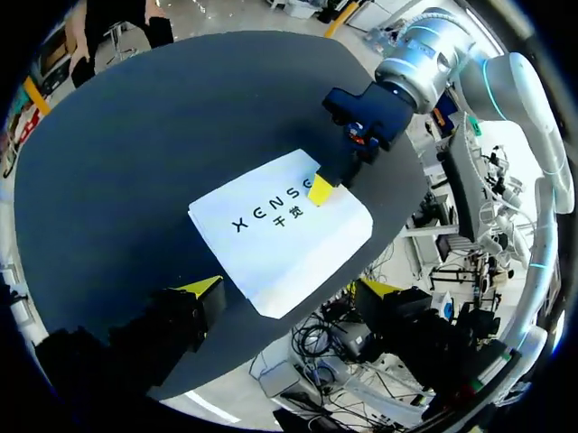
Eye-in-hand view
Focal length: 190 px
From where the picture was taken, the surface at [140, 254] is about 21.1 cm away.
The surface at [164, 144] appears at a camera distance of 24.5 cm.
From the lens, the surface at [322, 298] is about 31.9 cm away.
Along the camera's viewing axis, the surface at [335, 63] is 45.0 cm out.
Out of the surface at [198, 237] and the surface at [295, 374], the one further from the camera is the surface at [295, 374].
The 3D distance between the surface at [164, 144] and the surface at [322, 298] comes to 37.9 cm.
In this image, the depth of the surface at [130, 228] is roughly 20.9 cm.
